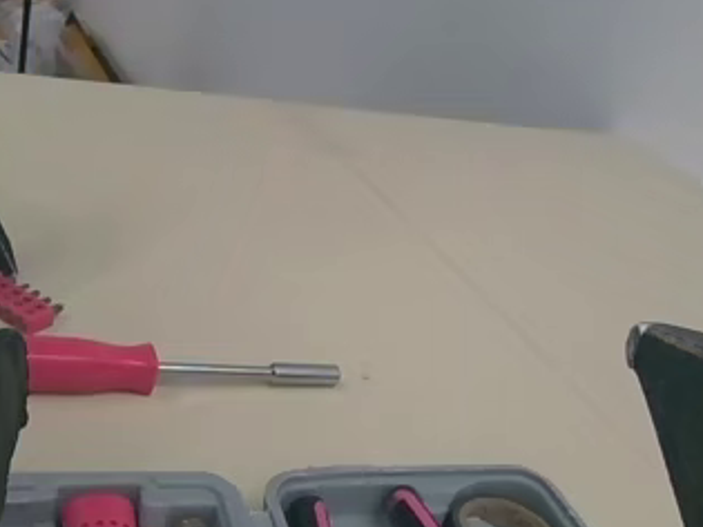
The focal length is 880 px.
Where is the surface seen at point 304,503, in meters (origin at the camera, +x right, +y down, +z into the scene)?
(-0.016, 0.083, 0.304)

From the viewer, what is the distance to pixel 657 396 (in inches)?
3.92

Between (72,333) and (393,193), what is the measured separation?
321mm

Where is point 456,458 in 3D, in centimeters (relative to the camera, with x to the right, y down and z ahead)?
(4.4, 8.3, 37.7)

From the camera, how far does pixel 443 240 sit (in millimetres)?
594

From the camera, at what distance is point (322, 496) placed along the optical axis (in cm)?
31.2

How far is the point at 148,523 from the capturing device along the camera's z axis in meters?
0.278

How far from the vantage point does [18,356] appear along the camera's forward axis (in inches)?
3.80

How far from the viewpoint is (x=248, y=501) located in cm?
31.9

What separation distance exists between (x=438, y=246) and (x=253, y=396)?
238mm

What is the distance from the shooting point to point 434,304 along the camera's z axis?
1.655 feet

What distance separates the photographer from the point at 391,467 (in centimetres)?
32.7

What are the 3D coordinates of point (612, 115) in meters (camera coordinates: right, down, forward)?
(0.271, -0.155, 0.941)

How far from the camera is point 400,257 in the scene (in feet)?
1.806

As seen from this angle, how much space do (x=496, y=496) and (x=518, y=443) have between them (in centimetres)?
6.7
